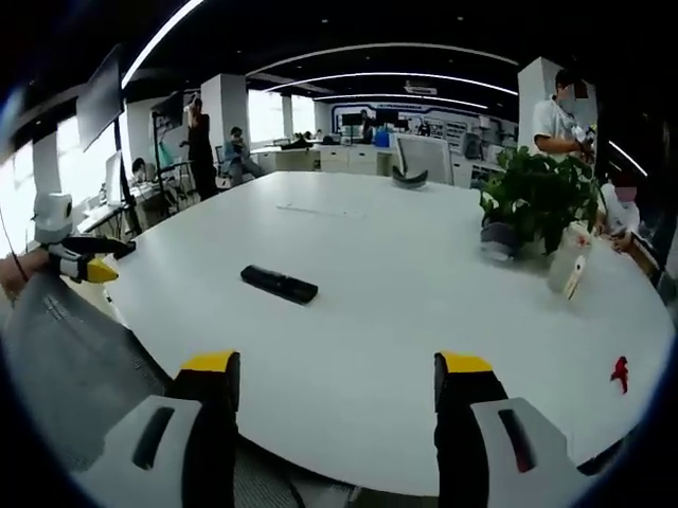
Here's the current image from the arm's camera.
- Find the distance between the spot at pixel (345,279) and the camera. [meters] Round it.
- The spot at pixel (345,279) sits about 0.38 m away.
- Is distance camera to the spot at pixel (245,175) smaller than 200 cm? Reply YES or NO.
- NO.
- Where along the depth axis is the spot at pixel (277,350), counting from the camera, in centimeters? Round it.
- Its depth is about 26 cm.
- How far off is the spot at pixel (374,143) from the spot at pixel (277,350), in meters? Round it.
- About 3.77 m.
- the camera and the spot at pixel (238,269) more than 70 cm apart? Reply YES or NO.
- NO.
